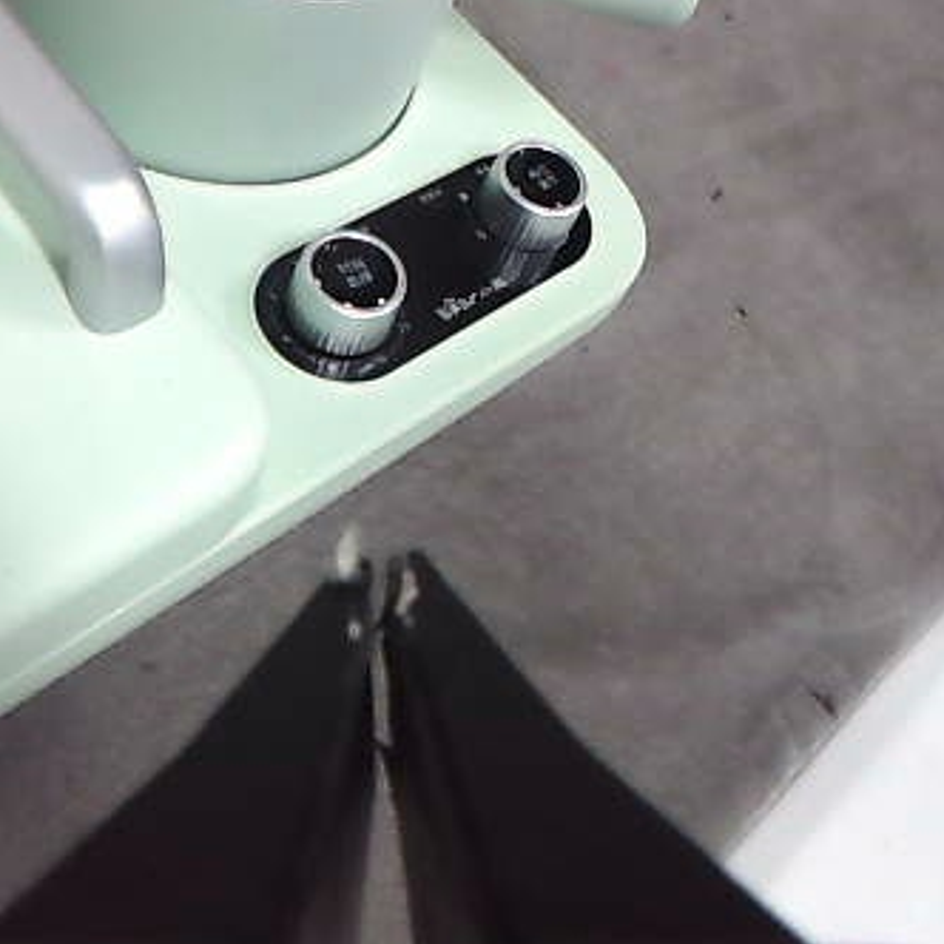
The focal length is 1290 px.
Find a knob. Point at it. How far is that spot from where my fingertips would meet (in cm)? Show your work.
Where the fingertips would meet: at (392, 598), depth ≈ 12.3 cm
Knob: at (345, 294), depth ≈ 37.5 cm
Forward = object depth - fingertip depth = 37.5 - 12.3 = 25.2 cm
Right of the fingertips ≈ -1.2 cm
Down from the fingertips ≈ -2.8 cm
Total distance = √(forward² + right² + down²) = √(25.2² + (-1.2)² + (-2.8)²) = 25.4 cm
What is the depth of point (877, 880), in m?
0.39
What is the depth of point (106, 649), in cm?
33.7
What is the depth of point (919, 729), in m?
0.43
